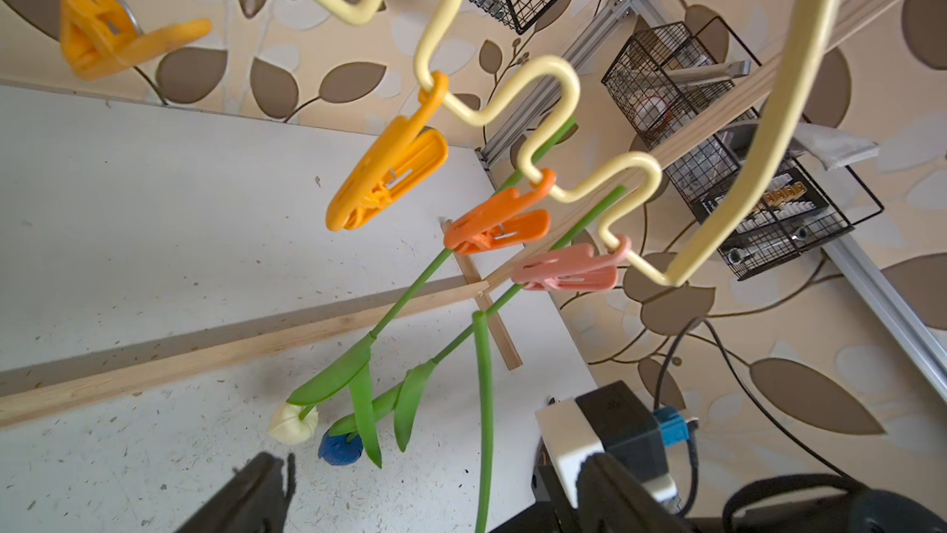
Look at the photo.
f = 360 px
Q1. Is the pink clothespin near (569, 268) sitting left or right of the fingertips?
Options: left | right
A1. right

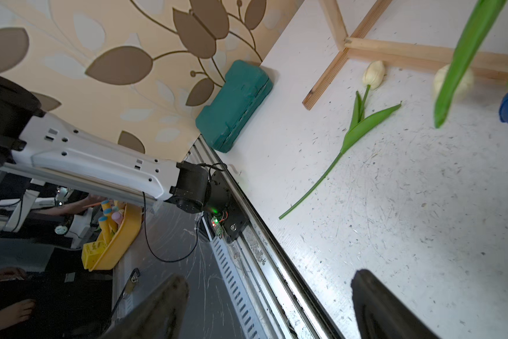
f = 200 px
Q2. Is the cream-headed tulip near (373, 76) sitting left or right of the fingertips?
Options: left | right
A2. right

